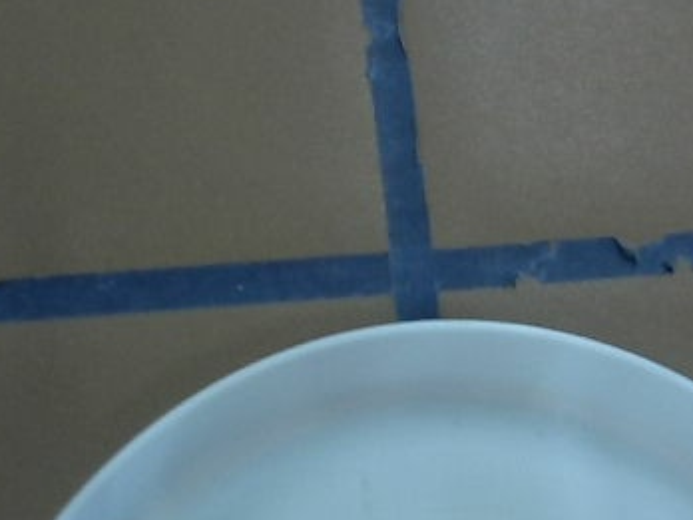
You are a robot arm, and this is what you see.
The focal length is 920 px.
Can you tell how far point (152, 174) is from the camera? Round it. Spell it out.
Answer:
Twenty-one centimetres.
In terms of distance from the camera, does point (94, 144) exceed point (251, 507)? Reply YES or NO.
Answer:
YES.
How far is point (488, 48) from where the picture was taken? Round it. Spell it out.
Answer:
Twenty-two centimetres.
Has point (357, 267) got more than 50 centimetres of space between it and the camera? Reply YES or NO.
Answer:
NO.
What's the depth to point (568, 507)? Round it. Spell it out.
Answer:
Nineteen centimetres.
